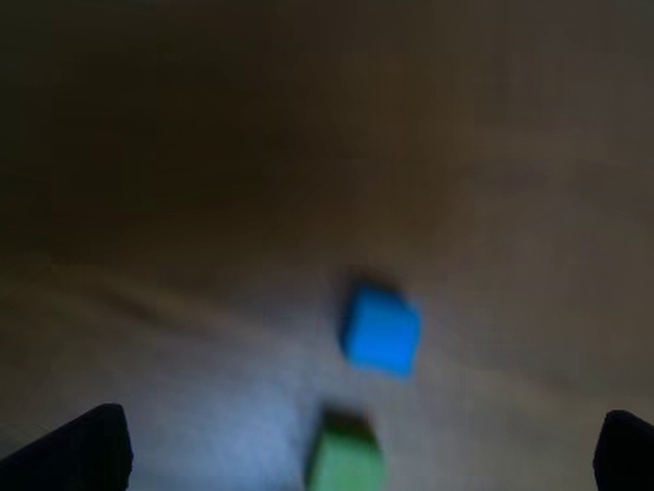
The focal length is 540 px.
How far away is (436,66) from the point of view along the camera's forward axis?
0.797ft

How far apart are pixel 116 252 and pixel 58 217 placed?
2.6 cm

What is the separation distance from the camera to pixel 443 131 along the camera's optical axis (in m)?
0.24

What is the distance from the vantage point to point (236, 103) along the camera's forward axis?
232 mm

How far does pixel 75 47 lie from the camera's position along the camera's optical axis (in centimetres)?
22.5

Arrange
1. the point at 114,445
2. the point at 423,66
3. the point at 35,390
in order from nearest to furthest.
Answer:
the point at 114,445 < the point at 35,390 < the point at 423,66

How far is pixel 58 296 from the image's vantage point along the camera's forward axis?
223mm

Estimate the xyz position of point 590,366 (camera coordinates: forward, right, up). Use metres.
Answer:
(0.250, 0.127, -0.058)

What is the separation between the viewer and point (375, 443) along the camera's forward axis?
0.761 feet

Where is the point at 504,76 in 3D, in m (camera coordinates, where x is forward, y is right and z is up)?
(0.247, 0.084, 0.079)

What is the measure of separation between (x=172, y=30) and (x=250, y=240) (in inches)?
3.71

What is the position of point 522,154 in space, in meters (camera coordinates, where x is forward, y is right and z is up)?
(0.248, 0.093, 0.043)

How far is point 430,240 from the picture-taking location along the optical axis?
0.793ft

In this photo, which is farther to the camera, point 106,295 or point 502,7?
point 502,7

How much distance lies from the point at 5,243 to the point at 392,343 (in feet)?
0.52

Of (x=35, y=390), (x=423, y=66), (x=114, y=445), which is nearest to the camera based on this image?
(x=114, y=445)

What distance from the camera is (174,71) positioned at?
229 millimetres

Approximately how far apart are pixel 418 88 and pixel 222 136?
9.1cm

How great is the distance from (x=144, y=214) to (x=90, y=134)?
0.04m

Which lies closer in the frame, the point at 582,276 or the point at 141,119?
the point at 141,119

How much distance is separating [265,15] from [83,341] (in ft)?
0.52

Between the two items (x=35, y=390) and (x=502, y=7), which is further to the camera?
(x=502, y=7)

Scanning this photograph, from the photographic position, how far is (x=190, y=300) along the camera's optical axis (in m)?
0.23
